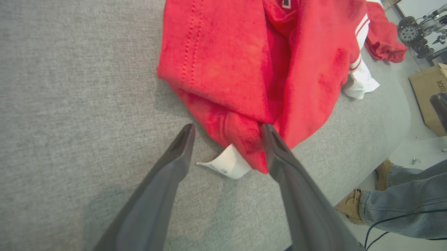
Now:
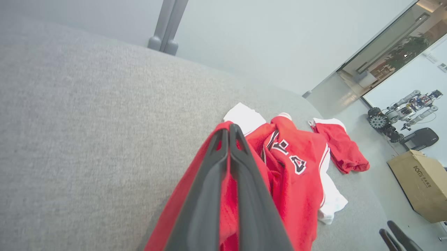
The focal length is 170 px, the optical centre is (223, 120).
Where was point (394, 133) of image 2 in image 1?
[424, 47]
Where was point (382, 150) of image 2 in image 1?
[406, 66]
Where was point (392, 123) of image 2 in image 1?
[425, 35]
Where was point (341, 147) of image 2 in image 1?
[378, 30]
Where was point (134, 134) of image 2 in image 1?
out of view
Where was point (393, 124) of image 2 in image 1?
[426, 36]
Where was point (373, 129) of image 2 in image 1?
[401, 42]
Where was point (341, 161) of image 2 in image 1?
[377, 44]
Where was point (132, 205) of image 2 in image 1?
[115, 42]
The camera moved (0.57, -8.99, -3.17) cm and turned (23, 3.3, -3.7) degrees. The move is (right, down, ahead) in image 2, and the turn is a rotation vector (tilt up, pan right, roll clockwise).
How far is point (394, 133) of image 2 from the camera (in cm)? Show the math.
Same point in image 1: (424, 47)
Lens distortion: too large to triangulate
Depth ≈ 262.3 cm
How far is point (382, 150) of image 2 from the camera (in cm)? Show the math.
Same point in image 1: (406, 66)
Lens distortion: too large to triangulate
Depth ≈ 217.6 cm
